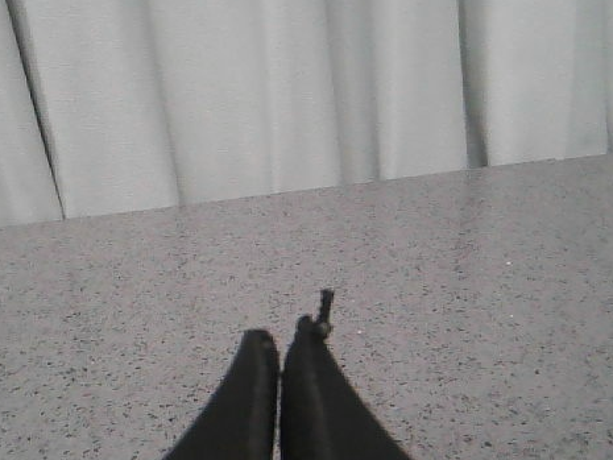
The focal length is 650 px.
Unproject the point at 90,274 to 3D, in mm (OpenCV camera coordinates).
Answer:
(-163, 34, 488)

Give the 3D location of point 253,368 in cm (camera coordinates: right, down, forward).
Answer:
(-0.8, 2.0, 9.7)

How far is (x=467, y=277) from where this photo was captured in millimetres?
458

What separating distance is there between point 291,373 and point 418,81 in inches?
21.64

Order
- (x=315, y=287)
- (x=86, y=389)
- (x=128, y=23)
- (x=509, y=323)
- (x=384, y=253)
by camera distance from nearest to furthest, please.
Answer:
(x=86, y=389), (x=509, y=323), (x=315, y=287), (x=384, y=253), (x=128, y=23)

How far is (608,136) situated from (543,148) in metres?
0.111

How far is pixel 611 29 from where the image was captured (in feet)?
2.228

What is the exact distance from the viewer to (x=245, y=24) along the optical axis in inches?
22.37

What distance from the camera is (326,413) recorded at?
0.086 meters

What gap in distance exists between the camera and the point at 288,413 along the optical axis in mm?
99

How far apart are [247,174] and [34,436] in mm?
343

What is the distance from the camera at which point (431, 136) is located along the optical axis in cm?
64.1

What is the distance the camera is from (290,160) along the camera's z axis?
61.3cm

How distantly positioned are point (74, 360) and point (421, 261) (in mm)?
247

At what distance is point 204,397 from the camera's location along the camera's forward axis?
0.353 meters

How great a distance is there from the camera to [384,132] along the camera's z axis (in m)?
0.632

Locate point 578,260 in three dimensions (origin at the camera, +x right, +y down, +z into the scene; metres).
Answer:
(0.192, 0.021, 0.473)

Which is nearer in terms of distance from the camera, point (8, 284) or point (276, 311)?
point (276, 311)

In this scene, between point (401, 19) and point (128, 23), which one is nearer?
point (128, 23)

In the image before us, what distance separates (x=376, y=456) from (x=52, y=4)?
1.733ft

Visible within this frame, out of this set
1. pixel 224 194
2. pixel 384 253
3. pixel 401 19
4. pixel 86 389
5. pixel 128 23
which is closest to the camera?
pixel 86 389

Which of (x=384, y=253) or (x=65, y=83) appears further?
(x=65, y=83)

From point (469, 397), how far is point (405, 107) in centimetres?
34.1
